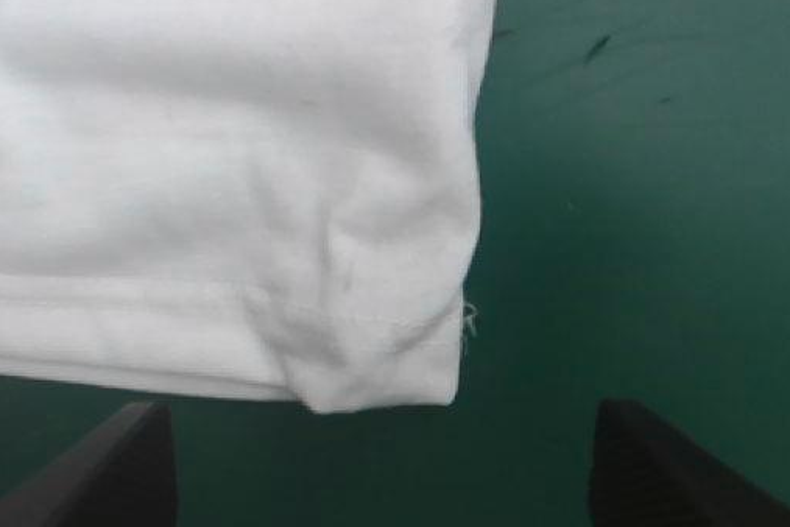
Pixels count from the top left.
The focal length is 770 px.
Checking alignment with the T-shirt at pixel x=186, y=150: does the arm go left or right?
=> left
how far do the fingers have to go forward to get to the T-shirt at pixel x=186, y=150
(in cm) A rough figure will do. Don't use digits.
=> five centimetres
Homework: given the wrist camera view, must the robot's hand move up or down to point directly at the T-shirt at pixel x=186, y=150?
=> up
